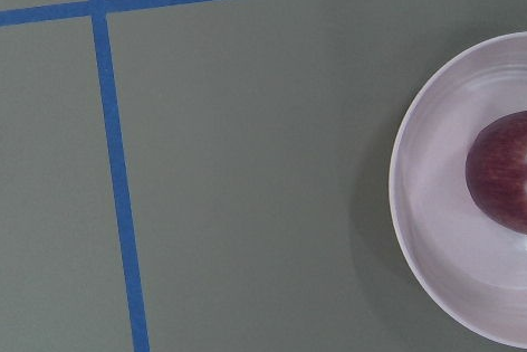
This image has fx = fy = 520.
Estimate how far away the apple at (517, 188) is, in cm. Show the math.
Physical size ≈ 7.0 cm
Endpoints: (517, 113), (517, 231)
Size in the image = 231 - 113 = 118 px
Depth = focal length * physical size / size in the image = 520 * 7.0 / 118 = 30.8 cm
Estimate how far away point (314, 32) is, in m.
0.35
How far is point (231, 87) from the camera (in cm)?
34.8
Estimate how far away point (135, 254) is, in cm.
34.0
